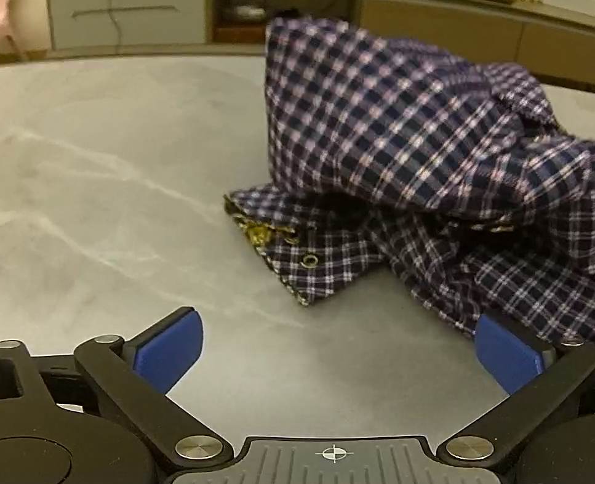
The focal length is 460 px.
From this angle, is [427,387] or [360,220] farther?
[360,220]

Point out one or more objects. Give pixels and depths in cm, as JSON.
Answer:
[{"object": "shirt", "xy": [459, 186], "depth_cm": 18.9}]

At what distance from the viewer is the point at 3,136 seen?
0.408 m

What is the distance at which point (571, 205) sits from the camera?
0.186 meters

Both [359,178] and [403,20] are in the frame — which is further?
[403,20]

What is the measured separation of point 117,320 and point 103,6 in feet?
4.942

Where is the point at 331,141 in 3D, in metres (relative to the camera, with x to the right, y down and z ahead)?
(0.016, -0.048, 0.220)

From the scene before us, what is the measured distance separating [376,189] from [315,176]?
3.7 centimetres

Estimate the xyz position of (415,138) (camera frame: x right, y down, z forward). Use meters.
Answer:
(0.053, -0.047, 0.201)

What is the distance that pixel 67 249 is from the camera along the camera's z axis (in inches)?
11.37

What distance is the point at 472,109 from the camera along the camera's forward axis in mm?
208

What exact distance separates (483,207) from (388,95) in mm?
70

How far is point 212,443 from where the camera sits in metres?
0.067

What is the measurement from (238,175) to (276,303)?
0.128 m

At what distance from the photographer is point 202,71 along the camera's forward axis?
1.669 feet

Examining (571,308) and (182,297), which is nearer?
(571,308)

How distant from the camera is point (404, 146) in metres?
0.201

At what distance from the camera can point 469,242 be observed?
238 millimetres
